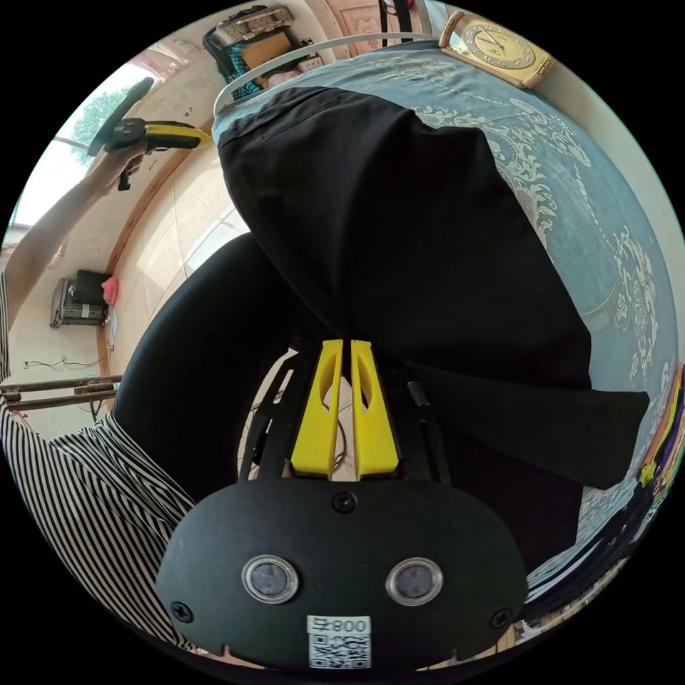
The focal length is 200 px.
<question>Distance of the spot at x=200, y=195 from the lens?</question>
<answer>104.2 cm.</answer>
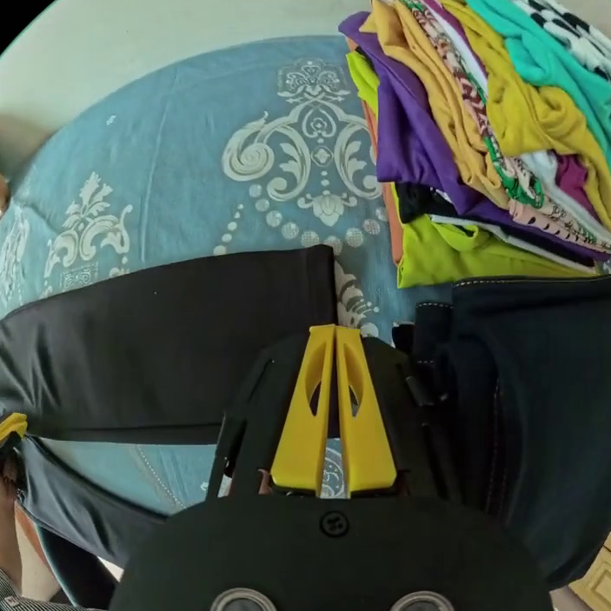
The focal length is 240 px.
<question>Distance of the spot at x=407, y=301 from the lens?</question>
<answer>24.0 cm.</answer>
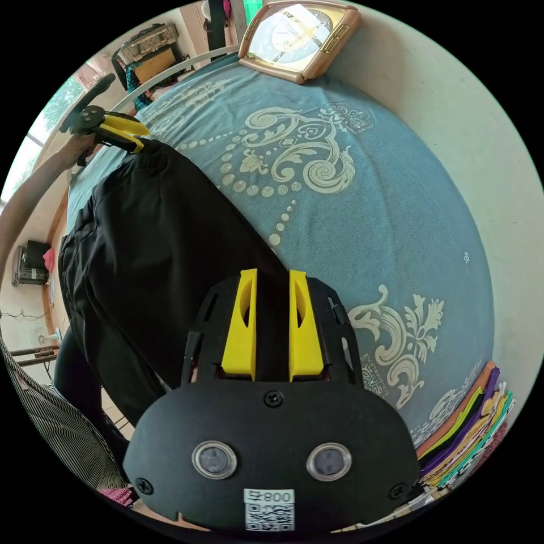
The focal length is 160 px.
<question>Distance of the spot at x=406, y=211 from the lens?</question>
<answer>19.7 cm.</answer>
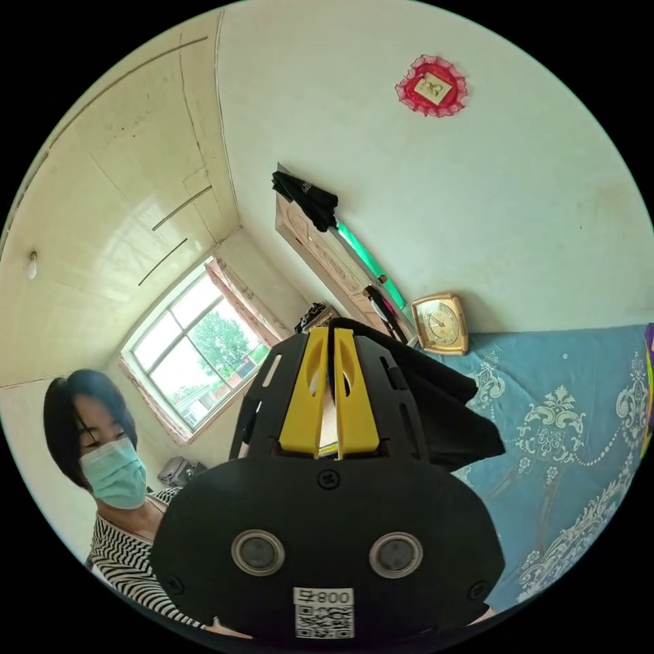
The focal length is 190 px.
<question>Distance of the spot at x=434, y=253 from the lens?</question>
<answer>91.5 cm.</answer>
